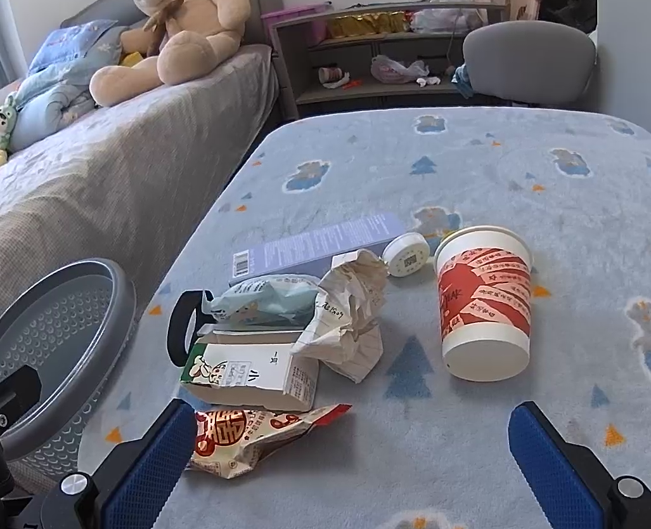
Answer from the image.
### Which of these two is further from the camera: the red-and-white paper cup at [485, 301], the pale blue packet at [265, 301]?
It would be the pale blue packet.

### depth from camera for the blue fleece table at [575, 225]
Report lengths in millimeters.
About 330 mm from the camera.

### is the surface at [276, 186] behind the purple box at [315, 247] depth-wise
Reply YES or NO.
YES

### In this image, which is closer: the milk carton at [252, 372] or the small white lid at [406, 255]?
It looks like the milk carton is nearer.

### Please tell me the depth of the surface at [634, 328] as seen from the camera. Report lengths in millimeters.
About 225 mm.

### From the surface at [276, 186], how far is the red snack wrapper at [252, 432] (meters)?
My estimate is 0.345 m.

